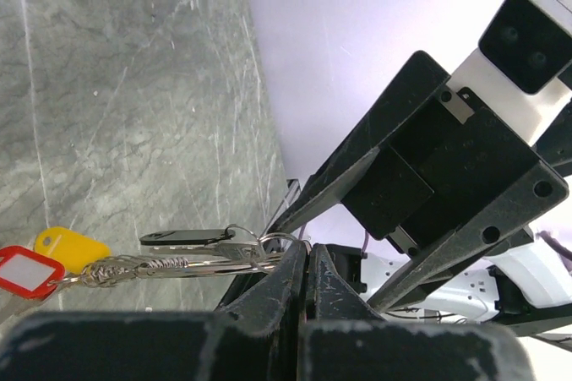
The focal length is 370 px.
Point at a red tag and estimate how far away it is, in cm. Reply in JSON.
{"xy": [14, 268], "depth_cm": 18.9}
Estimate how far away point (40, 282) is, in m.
0.19
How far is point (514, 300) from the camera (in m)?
0.48
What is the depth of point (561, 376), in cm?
81.1
